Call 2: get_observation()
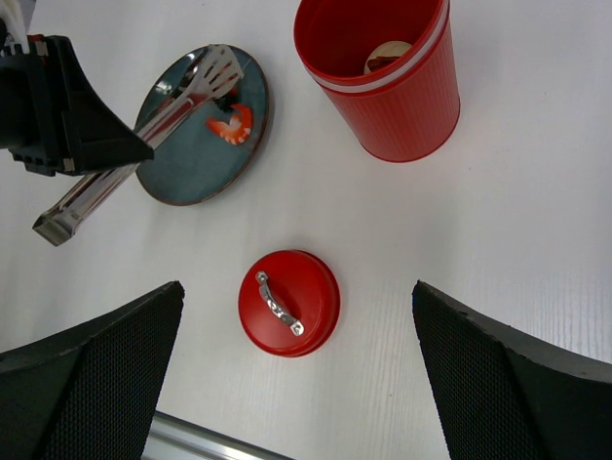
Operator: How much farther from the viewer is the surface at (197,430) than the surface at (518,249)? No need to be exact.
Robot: About 0.09 meters.
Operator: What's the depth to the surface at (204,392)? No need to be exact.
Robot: About 0.42 meters.
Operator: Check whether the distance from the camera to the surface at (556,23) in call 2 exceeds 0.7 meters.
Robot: No.
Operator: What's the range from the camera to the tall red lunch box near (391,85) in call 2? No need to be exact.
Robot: About 0.25 meters.
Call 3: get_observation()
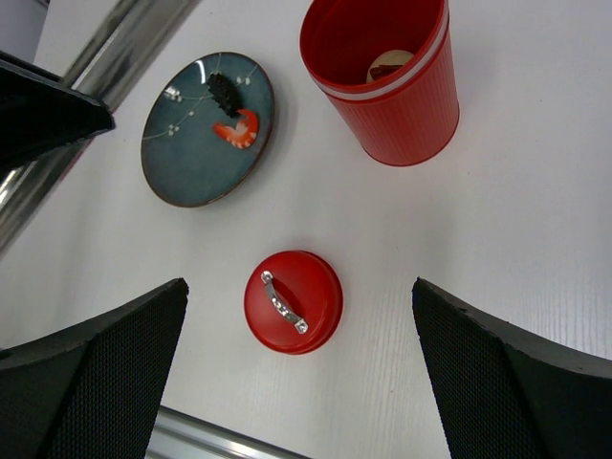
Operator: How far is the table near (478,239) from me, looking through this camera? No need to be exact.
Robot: About 0.34 meters.
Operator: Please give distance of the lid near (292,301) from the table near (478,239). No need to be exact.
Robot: About 0.19 meters.
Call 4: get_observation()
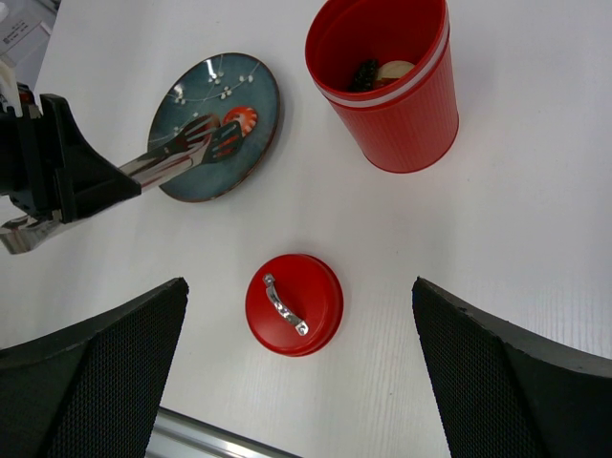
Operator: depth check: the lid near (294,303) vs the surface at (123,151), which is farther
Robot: The surface at (123,151).
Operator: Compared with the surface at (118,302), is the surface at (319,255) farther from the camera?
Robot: No.
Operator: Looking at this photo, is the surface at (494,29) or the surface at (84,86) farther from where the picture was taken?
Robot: The surface at (84,86).
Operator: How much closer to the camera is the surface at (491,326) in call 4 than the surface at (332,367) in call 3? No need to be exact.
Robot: 0.28 meters.
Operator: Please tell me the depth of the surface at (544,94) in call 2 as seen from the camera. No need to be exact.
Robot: About 0.34 meters.
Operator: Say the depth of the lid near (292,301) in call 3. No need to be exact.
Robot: About 0.38 meters.
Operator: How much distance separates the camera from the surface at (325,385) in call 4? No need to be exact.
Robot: About 0.38 meters.
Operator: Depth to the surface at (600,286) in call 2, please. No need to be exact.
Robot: About 0.29 meters.
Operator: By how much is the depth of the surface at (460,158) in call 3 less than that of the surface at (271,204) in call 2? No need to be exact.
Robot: 0.07 meters.
